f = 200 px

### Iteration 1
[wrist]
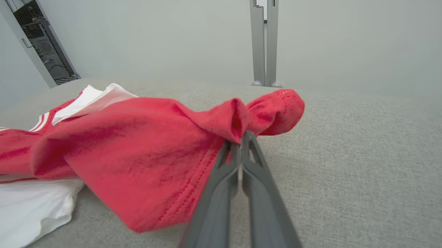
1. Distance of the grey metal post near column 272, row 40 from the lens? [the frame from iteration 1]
0.59 m.
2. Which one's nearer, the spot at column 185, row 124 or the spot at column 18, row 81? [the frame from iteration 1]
The spot at column 185, row 124.

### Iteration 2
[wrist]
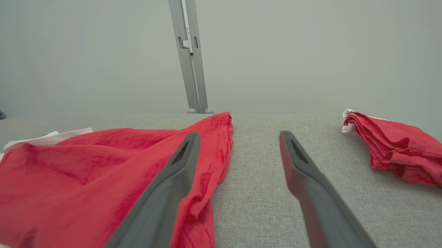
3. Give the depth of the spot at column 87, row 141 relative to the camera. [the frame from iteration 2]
0.30 m.
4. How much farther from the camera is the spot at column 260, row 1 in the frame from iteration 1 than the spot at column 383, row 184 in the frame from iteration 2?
0.29 m.
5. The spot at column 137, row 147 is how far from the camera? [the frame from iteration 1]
0.14 m.
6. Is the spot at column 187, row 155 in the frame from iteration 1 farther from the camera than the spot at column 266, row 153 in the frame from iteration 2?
No.
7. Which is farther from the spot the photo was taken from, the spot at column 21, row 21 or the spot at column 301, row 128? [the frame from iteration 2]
The spot at column 21, row 21.
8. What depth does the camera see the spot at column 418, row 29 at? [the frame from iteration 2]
0.53 m.
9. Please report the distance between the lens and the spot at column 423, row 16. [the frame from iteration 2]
0.51 m.
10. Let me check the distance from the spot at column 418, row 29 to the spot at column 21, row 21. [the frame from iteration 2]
1.32 m.
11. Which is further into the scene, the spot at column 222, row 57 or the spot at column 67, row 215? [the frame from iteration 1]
The spot at column 222, row 57.
